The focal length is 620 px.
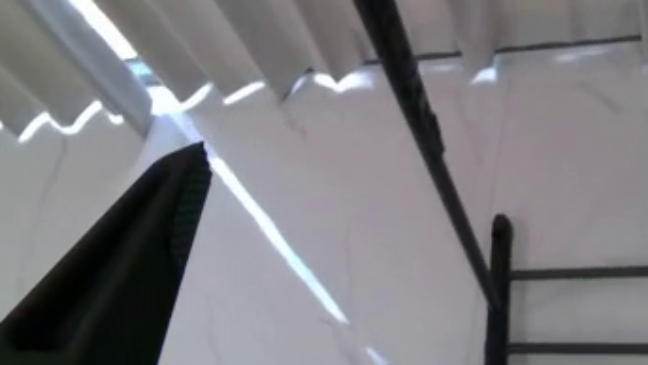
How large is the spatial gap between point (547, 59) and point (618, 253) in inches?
21.64

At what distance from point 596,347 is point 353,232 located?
21.69 inches

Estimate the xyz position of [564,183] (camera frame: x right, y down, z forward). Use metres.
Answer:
(0.485, 0.002, 1.191)

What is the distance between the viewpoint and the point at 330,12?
4.974 feet

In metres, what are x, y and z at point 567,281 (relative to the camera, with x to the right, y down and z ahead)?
(0.441, 0.179, 1.066)

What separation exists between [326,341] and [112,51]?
1.030m

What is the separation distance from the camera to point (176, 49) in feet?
5.527

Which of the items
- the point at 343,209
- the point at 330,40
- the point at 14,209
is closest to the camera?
the point at 343,209

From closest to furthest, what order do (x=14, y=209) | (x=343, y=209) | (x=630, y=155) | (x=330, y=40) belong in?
(x=630, y=155) < (x=343, y=209) < (x=330, y=40) < (x=14, y=209)

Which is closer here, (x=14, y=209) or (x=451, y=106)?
(x=451, y=106)

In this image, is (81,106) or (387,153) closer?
(387,153)

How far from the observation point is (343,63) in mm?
1609

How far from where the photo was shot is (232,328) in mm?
1305

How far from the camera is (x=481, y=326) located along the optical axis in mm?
1086

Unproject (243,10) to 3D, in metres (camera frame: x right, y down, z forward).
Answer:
(-0.188, -0.415, 1.496)

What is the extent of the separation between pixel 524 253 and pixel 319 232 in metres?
0.454

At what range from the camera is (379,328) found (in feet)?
3.829

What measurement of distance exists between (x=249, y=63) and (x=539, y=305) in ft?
3.245

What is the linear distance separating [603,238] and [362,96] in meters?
0.714

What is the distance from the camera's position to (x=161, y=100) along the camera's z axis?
1849mm

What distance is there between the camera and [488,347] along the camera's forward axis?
102.9 centimetres

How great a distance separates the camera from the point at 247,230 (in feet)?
4.764

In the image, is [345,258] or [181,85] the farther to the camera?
[181,85]
